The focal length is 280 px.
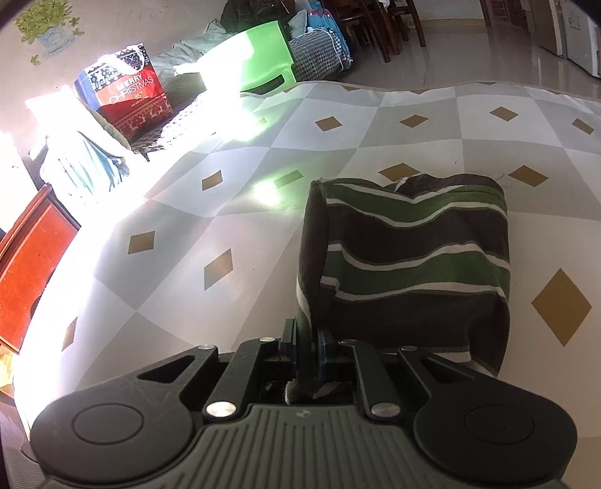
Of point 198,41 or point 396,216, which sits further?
point 198,41

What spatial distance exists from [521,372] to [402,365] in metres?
0.123

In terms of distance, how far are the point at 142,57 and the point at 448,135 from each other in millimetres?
810

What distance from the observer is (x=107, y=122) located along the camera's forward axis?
0.461 metres

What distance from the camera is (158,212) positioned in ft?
1.469

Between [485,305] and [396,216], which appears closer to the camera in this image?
[485,305]

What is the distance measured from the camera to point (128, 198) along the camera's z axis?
1.589ft

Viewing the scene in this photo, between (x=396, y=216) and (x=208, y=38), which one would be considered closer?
(x=396, y=216)

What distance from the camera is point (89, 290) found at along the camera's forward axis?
1.081 ft

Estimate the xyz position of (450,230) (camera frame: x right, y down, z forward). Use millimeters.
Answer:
(108, -23, 183)

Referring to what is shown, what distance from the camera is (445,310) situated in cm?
13.6

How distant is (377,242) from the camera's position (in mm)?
187

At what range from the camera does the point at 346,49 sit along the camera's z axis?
1.428 m

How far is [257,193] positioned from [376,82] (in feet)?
4.650

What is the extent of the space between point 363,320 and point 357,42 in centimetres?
300.8

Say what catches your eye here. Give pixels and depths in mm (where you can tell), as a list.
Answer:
- striped garment (409,256): 175 mm
- red wooden cabinet (29,263)
- green box (262,63): 639 mm

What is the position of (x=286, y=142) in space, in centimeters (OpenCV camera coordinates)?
(-3.1, -22.9, 50.6)

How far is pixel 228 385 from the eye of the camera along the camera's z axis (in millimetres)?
67
